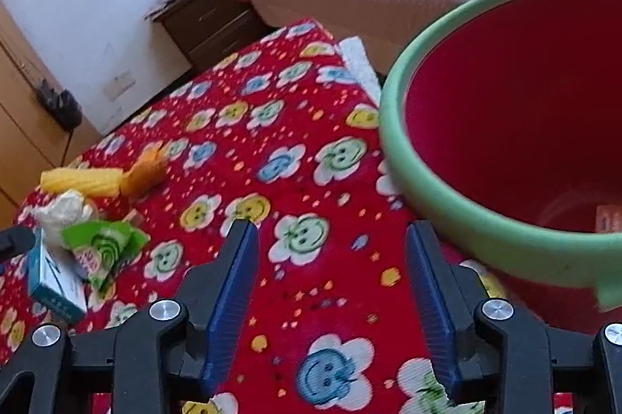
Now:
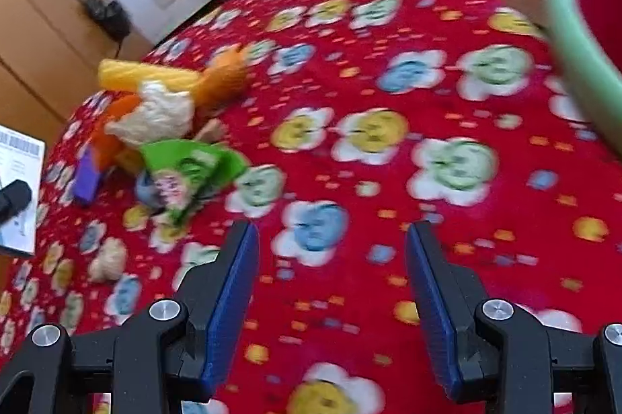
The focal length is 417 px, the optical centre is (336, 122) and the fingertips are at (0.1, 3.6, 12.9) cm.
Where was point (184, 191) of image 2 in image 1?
[99, 263]
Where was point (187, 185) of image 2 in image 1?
[99, 258]
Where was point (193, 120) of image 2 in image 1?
[122, 206]
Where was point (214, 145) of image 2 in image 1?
[130, 226]
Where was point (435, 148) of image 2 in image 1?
[288, 223]
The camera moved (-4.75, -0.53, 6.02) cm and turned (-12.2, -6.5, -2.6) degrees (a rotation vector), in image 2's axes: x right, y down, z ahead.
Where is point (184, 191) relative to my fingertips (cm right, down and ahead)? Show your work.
In image 1: (99, 263)
Lens distortion: too large to triangulate
Estimated depth ≈ 24.4 cm
Right of the camera ≈ -9.4 cm
Down from the camera ≈ 4.3 cm
From the fingertips = (right, down, depth) - fingertips = (-9.4, 4.3, 24.4) - (0.1, 3.6, 12.9) = (-9.5, 0.7, 11.5) cm
Is that point where the fingertips would close? no
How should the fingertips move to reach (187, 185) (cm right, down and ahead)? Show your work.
In image 1: (99, 258)
Lens distortion: too large to triangulate
Estimated depth ≈ 24.6 cm
Right of the camera ≈ -9.3 cm
Down from the camera ≈ 3.9 cm
From the fingertips = (right, down, depth) - fingertips = (-9.3, 3.9, 24.6) - (0.1, 3.6, 12.9) = (-9.4, 0.3, 11.7) cm
Is that point where the fingertips would close? no
